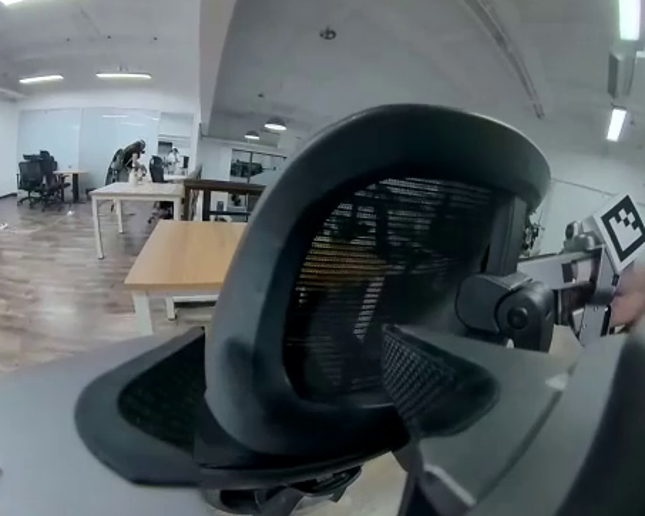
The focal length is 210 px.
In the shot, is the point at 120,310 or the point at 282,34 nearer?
the point at 120,310

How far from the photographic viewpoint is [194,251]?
897 mm

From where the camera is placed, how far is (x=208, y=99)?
99.85 inches

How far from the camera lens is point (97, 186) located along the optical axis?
3.493 m

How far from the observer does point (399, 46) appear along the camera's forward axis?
2412 mm

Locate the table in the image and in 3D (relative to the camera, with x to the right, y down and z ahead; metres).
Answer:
(180,258), at (-0.608, 0.018, 0.809)

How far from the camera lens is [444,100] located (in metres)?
3.918

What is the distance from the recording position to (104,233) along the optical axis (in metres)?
2.291

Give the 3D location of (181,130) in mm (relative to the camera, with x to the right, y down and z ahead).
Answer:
(-3821, -3432, 4464)

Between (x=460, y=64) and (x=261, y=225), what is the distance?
471.8 centimetres

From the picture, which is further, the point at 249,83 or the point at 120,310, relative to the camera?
the point at 249,83

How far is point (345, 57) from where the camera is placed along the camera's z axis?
2.901 m

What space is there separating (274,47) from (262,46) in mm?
205

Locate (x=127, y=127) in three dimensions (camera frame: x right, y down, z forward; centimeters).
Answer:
(-479.6, -311.8, 341.6)

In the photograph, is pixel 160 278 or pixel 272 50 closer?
pixel 160 278

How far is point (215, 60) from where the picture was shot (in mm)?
1394

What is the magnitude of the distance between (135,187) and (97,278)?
1.243 meters

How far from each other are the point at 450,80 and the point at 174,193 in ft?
16.925

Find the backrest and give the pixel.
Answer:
(379,278)
